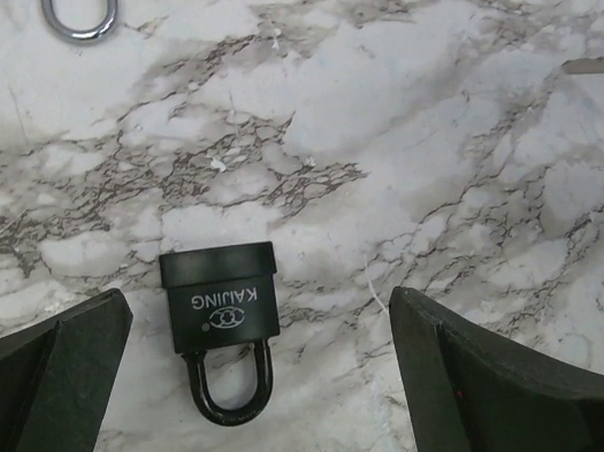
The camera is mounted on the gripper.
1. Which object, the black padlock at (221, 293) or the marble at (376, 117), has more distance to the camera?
The marble is the farther one.
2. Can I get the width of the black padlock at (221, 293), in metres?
About 0.050 metres across.
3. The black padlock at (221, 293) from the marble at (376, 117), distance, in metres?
It's about 0.155 metres.
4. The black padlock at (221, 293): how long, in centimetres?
close to 8.7 centimetres
